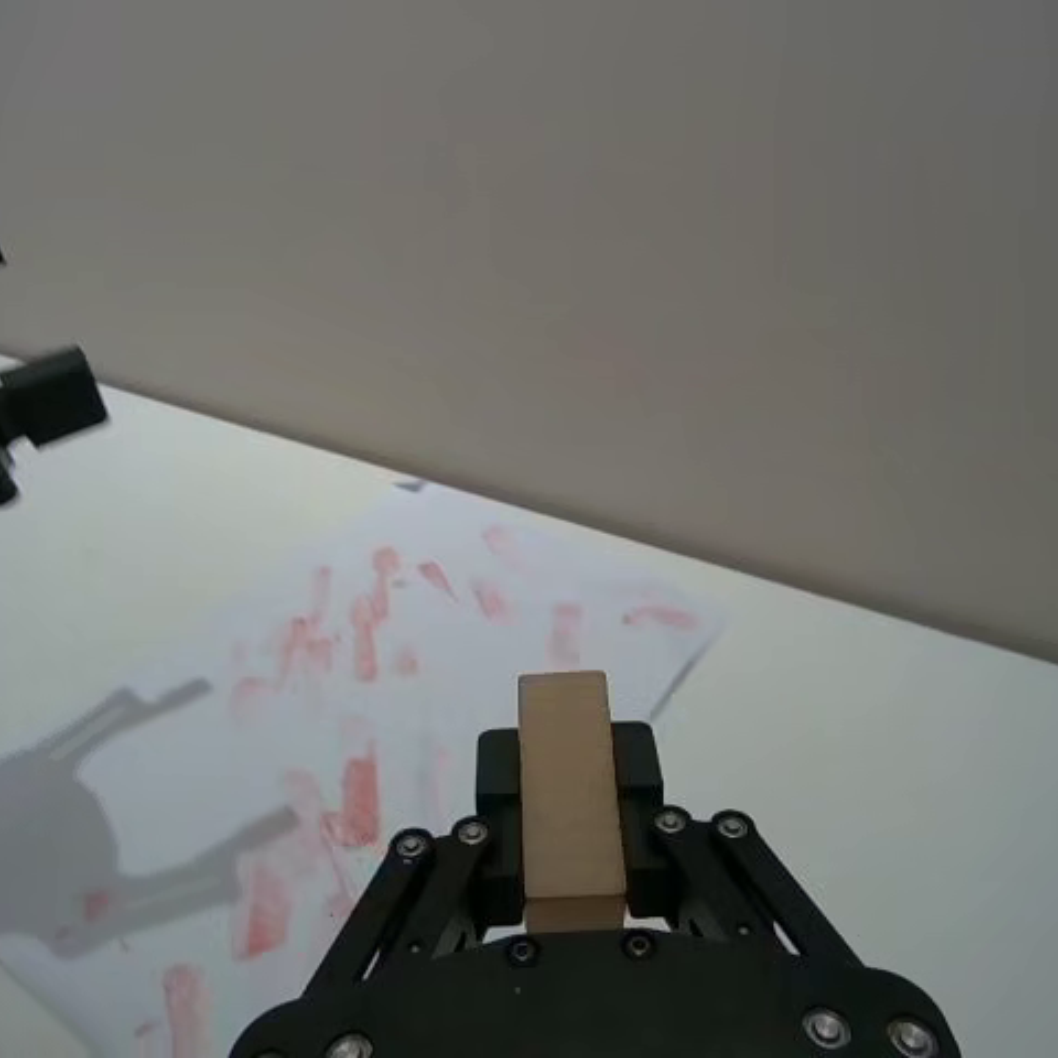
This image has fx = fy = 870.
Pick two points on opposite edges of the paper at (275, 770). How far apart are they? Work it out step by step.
True size ≈ 29.2 cm
Edges: (15, 975), (564, 543)
Size in pixels = √((564 - 15)² + (975 - 543)²) = 699 px
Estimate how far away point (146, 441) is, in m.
0.543
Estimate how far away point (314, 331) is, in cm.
49.7
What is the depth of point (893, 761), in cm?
35.5
